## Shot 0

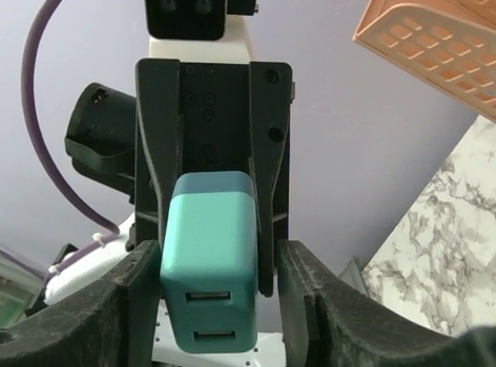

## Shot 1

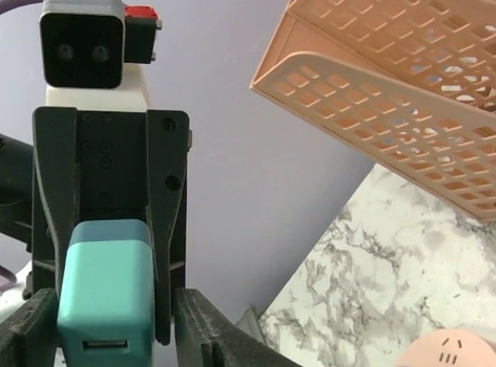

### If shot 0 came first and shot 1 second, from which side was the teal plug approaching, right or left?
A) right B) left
A

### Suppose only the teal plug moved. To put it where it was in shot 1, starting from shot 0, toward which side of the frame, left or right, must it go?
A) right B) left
B

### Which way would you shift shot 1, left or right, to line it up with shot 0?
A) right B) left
A

